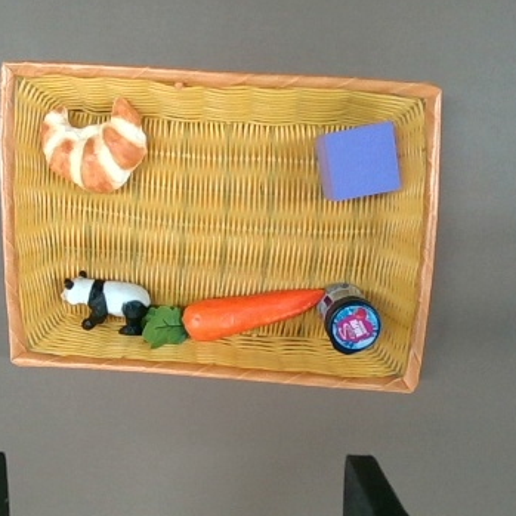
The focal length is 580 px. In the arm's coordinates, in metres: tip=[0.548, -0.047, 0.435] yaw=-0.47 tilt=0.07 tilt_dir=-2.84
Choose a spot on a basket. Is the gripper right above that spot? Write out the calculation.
Basket: at (225, 213)
Where the gripper would land: (221, 276)
Error right in the image: about 0.005 m
Error up in the image: about 0.064 m
Image right, in the arm's axes = (cos(yaw), sin(yaw)) = (cos(-0.47), sin(-0.47)) = (0.892, -0.453)
Image up, in the arm's axes = (-sin(yaw), cos(yaw)) = (0.453, 0.892)
Move = error right * image right + error up * image up = 0.005 * (0.892, -0.453) + 0.064 * (0.453, 0.892) = (0.033, 0.055) m
New position = tip + move = (0.548, -0.047) + (0.033, 0.055) = (0.581, 0.008) m
Length of the move = sqrt(0.033^2 + 0.055^2) = 0.064 m
Lined up (within 0.02 m)? 0.064 >= 0.02, so no
